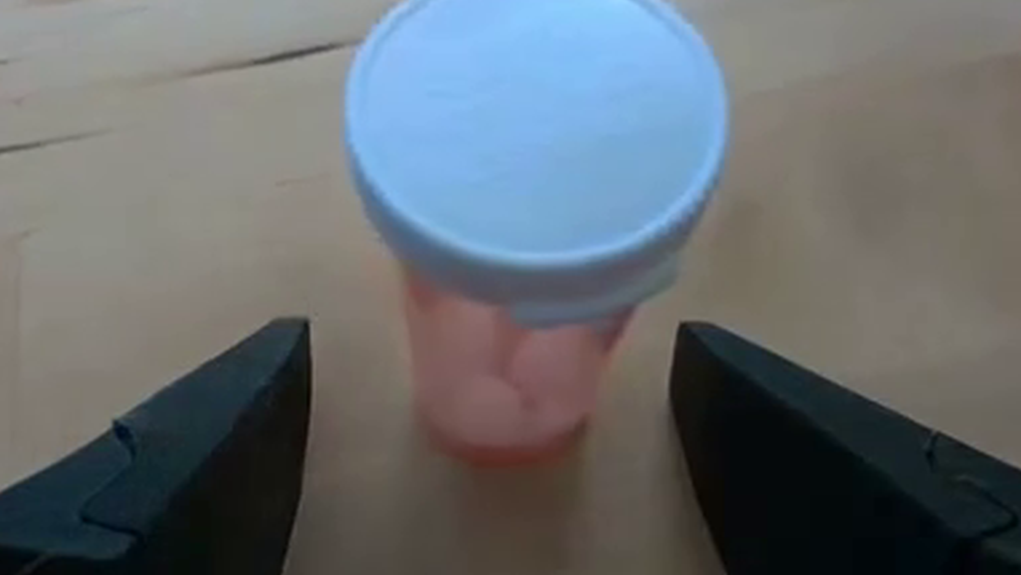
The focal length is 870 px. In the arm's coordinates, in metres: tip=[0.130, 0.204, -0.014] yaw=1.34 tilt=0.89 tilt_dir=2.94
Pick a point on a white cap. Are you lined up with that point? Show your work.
White cap: at (533, 124)
Spot straight below the gripper: (510, 363)
Gap right in the picture ≈ -0.001 m
Gap up in the picture ≈ -0.005 m, ignoring height (the point only appears above the landing spot because of the viewpoint)
Picture right, in the arm's axes = (cos(yaw), sin(yaw)) = (cos(1.34), sin(1.34)) = (0.229, 0.973)
Picture up, in the arm's axes = (-sin(yaw), cos(yaw)) = (-0.973, 0.229)
Move = gap right × picture right + gap up × picture up = -0.001 × (0.229, 0.973) + (-0.005) × (-0.973, 0.229) = (0.005, -0.002) m
Target = tip + move = (0.130, 0.204) + (0.005, -0.002) = (0.135, 0.202) m
Distance to move = √(0.005² + (-0.002)²) = 0.005 m
Lined up (within 0.02 m)? 0.005 < 0.02, so yes
